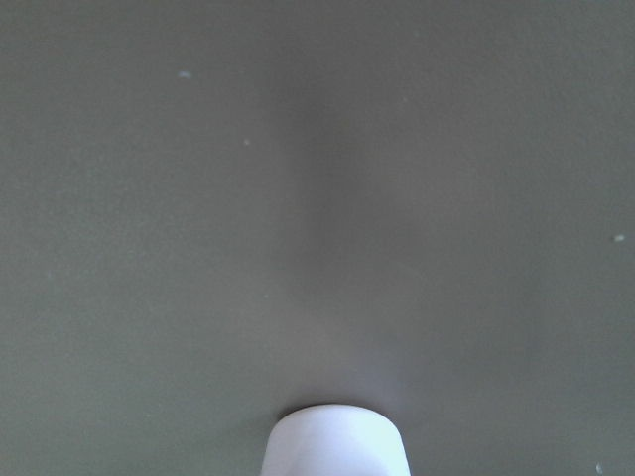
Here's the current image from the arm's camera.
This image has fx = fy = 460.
- How distant is the surface at column 379, row 70 from the surface at column 602, row 184? Give it in m. Return JSON.
- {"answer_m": 0.067}
- How distant is the surface at column 214, row 307 from the surface at column 288, row 334? Give it in m. Return JSON.
- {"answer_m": 0.028}
- How distant is the surface at column 482, row 307 from the surface at column 400, row 46? Give it in m. Return JSON.
- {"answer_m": 0.091}
- Need depth of the surface at column 602, row 184 from the camera. Give it in m. Return JSON.
- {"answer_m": 0.118}
- Of the surface at column 400, row 46 and the surface at column 214, row 307, which is a longer way from the camera? Return JSON.
- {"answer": "surface at column 214, row 307"}
- Taking 0.05 m as the threshold, is the surface at column 379, row 70 beyond it from the camera? Return JSON.
- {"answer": true}
- The surface at column 288, row 334 — depth? Give it in m. Return JSON.
- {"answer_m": 0.162}
